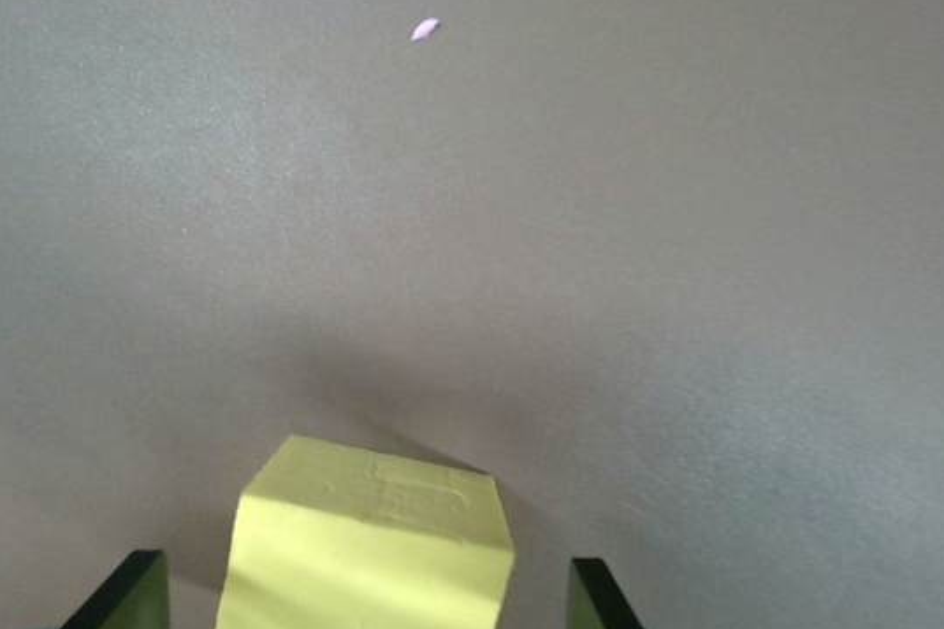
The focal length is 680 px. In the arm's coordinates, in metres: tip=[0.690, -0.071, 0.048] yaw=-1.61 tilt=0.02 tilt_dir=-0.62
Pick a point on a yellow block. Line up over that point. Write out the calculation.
Yellow block: at (357, 608)
Spot straight below the gripper: (368, 591)
Error right in the picture ≈ -0.002 m
Error up in the picture ≈ 0.000 m
Picture right, in the arm's axes = (cos(yaw), sin(yaw)) = (cos(-1.61), sin(-1.61)) = (-0.039, -0.999)
Picture up, in the arm's axes = (-sin(yaw), cos(yaw)) = (0.999, -0.039)
Move = error right · picture right + error up · picture up = -0.002 · (-0.039, -0.999) + 0.000 · (0.999, -0.039) = (0.000, 0.002) m
New position = tip + move = (0.690, -0.071) + (0.000, 0.002) = (0.690, -0.069) m
Distance to move = √(0.000² + 0.002²) = 0.002 m
Lined up before moving (within 0.02 m)? 0.002 < 0.02, so yes
